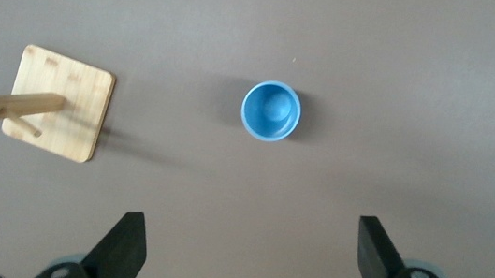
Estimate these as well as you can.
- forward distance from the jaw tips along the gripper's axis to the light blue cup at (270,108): 427 mm
